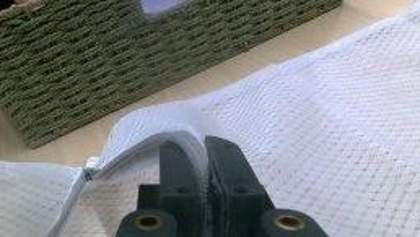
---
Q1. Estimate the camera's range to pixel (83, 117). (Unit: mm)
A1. 324 mm

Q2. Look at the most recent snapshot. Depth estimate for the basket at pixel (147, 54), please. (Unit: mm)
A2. 328 mm

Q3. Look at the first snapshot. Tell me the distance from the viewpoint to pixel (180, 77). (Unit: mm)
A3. 356 mm

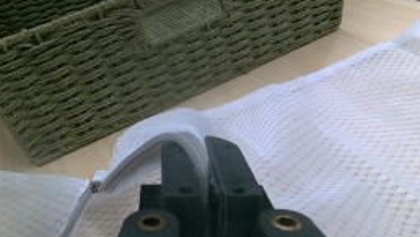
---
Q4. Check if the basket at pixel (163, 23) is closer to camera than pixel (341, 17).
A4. Yes

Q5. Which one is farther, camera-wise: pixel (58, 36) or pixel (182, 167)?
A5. Pixel (58, 36)

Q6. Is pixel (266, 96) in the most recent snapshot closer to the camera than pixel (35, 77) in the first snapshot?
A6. No

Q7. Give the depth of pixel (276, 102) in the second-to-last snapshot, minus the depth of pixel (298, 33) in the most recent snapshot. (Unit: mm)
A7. -100 mm

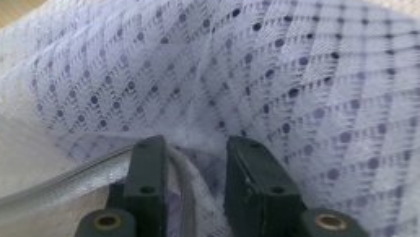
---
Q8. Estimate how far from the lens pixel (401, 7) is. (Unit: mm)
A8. 263 mm

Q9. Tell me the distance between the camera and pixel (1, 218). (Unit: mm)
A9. 147 mm

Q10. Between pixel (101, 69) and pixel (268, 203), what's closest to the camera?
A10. Pixel (268, 203)

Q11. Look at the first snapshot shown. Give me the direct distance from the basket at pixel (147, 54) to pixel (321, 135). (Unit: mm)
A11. 167 mm

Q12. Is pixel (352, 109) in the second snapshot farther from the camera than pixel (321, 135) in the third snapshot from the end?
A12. Yes

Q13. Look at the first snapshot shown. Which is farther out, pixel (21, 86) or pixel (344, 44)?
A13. Pixel (344, 44)

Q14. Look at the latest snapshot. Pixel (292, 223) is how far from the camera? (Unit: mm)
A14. 76 mm

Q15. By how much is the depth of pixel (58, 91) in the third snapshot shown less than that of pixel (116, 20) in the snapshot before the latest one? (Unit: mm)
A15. 170 mm

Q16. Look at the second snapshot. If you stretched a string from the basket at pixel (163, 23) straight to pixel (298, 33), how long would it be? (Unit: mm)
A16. 157 mm

